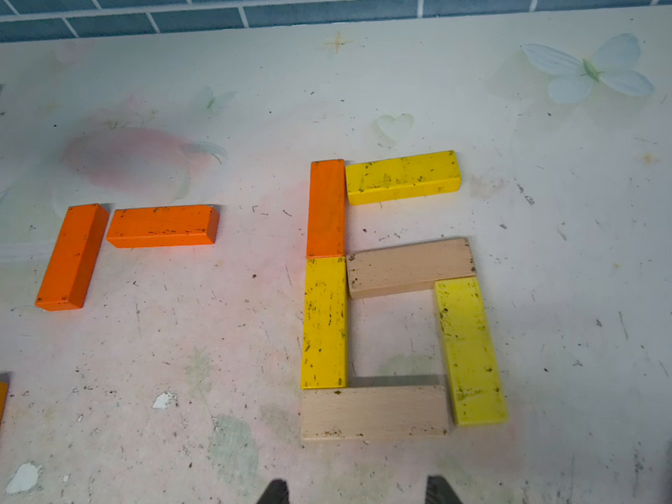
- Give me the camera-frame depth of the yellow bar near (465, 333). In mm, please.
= 220
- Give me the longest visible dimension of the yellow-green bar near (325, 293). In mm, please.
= 88
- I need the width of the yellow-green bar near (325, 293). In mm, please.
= 29
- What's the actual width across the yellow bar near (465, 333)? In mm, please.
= 31
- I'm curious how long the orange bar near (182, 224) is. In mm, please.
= 93
